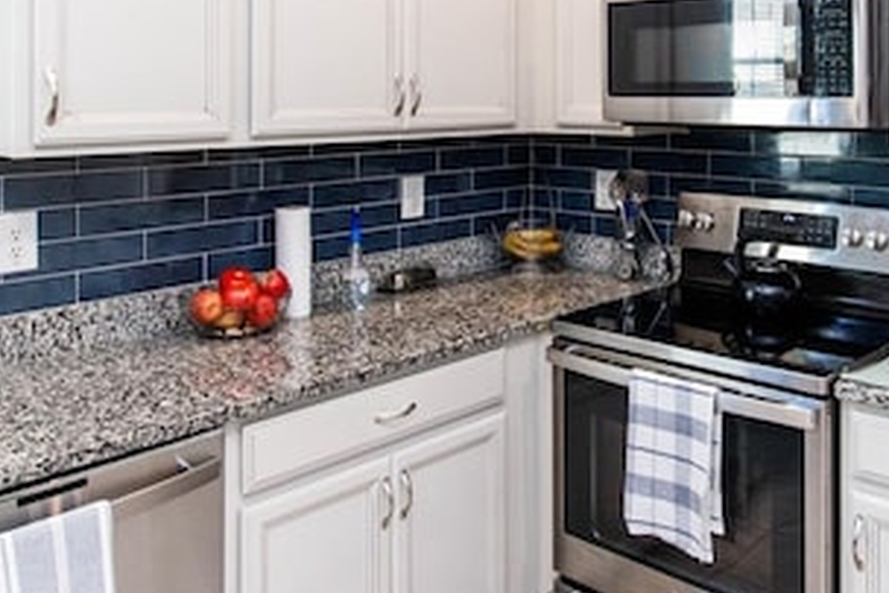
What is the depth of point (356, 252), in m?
2.783
